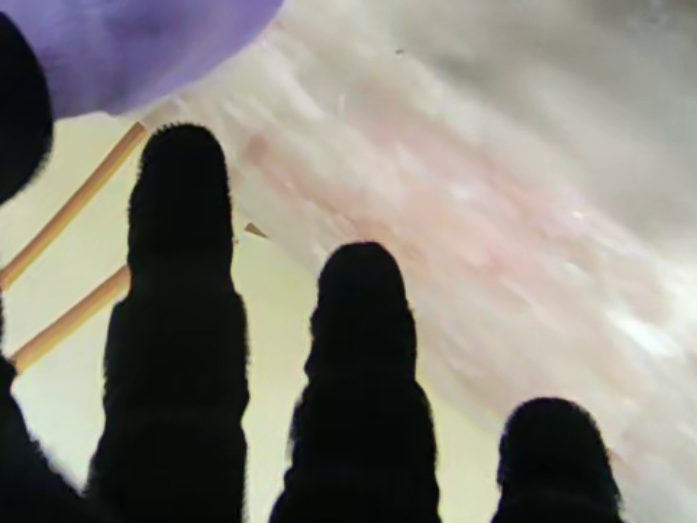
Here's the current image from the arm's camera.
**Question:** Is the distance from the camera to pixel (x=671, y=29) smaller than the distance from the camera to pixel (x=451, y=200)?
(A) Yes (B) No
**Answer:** A

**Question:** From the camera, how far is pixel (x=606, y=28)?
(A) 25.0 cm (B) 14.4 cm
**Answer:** B

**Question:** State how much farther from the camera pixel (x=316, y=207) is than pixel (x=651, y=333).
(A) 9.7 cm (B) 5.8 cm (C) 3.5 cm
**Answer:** A

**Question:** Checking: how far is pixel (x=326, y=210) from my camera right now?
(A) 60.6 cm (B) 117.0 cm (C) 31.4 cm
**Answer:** C

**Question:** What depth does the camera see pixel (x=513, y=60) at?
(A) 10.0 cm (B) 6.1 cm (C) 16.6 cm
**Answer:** C

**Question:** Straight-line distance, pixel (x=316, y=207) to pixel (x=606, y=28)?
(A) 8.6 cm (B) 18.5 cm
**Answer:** B

